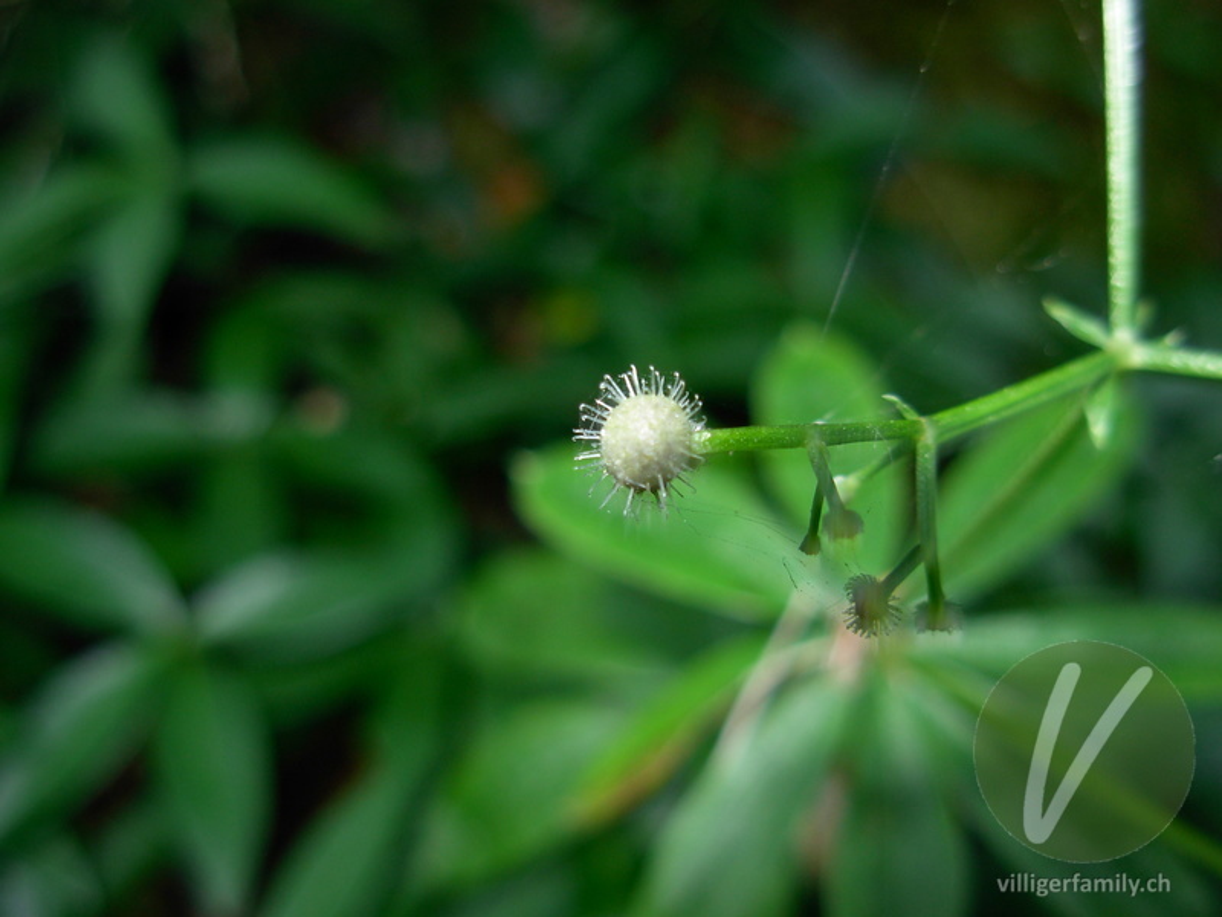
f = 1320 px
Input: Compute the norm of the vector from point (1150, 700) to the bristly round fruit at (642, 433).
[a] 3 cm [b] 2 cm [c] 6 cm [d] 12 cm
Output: a
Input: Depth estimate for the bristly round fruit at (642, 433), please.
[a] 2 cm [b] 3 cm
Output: b
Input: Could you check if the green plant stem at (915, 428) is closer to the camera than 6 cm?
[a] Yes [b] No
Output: a
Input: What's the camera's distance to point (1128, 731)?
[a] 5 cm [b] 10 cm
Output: a
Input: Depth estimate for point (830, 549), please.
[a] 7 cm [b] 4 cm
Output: b
